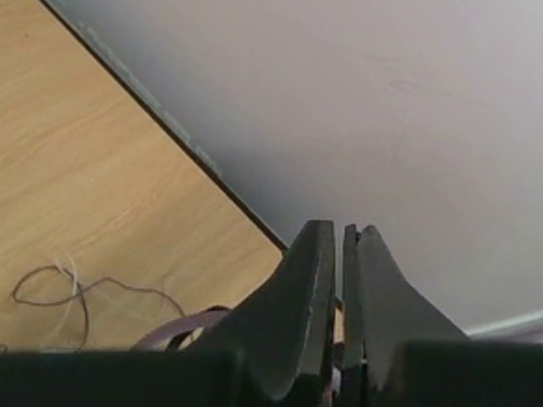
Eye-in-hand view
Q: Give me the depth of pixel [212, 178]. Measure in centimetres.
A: 101.6 centimetres from the camera.
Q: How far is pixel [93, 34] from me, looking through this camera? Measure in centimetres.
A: I'd estimate 103.7 centimetres.
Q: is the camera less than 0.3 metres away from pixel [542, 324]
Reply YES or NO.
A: NO
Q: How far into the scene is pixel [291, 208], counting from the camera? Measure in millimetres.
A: Estimated at 1023 millimetres.
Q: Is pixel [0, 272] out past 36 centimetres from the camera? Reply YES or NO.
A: YES
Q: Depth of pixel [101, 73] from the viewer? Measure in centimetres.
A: Pixel [101, 73] sits about 95.6 centimetres away.
